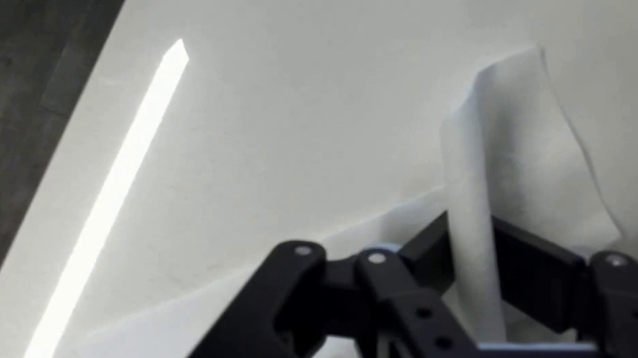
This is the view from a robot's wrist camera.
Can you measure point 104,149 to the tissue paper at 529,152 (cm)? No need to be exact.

15 cm

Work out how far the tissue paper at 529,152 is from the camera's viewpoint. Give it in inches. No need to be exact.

6 in

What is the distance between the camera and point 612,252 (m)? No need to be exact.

0.12 m

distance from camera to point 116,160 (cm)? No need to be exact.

18 cm

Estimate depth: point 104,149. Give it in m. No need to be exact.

0.18 m

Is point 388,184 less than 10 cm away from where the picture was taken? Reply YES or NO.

NO

